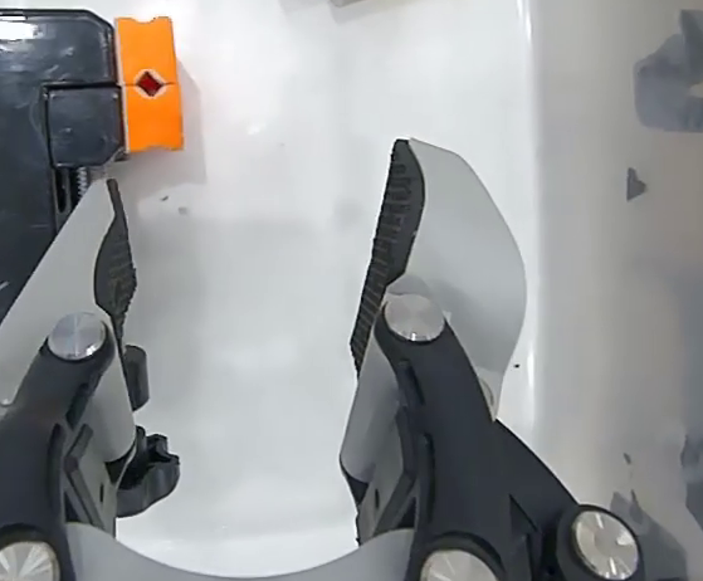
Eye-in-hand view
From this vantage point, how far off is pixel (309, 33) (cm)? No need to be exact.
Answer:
18 centimeters.
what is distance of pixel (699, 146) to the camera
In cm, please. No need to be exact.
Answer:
14 centimeters.
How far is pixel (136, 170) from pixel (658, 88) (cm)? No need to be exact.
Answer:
15 centimeters.
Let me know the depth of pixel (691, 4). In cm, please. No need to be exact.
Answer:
14 centimeters.
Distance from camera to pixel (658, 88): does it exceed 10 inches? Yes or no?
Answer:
No.
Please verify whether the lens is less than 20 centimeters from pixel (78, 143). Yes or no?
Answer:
Yes.
